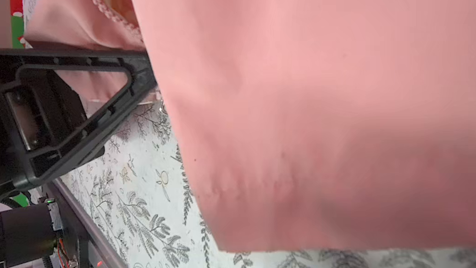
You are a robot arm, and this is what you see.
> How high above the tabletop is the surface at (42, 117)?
0.060 m
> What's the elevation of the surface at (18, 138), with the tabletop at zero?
0.072 m
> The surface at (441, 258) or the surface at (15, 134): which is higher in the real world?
The surface at (15, 134)
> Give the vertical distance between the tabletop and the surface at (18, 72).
0.070 m
